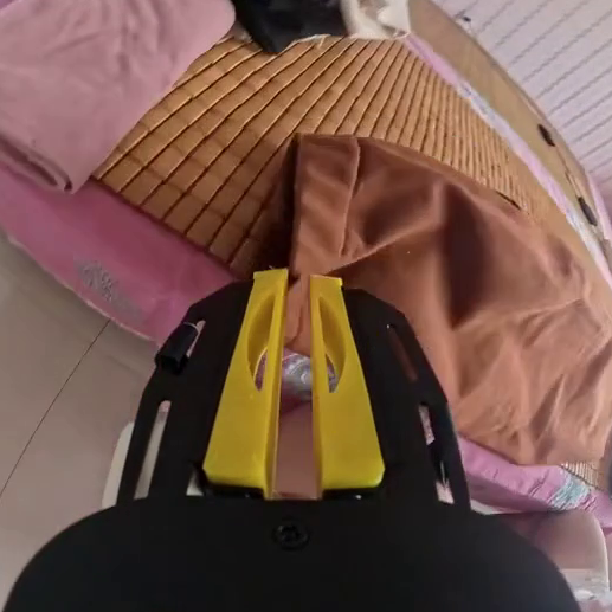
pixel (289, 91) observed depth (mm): 415
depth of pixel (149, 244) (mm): 283
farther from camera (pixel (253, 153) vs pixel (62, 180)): pixel (253, 153)
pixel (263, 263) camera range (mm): 314
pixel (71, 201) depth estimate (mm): 256
